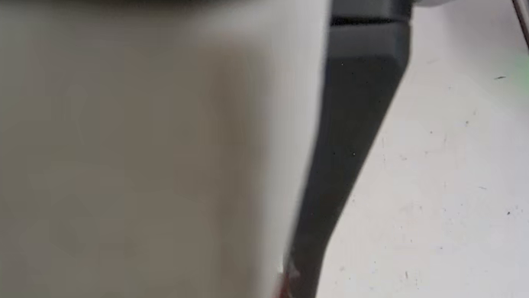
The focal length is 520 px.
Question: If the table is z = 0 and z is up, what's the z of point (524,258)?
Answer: It's 0.0 cm up.

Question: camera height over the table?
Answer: It's 32.2 cm up.

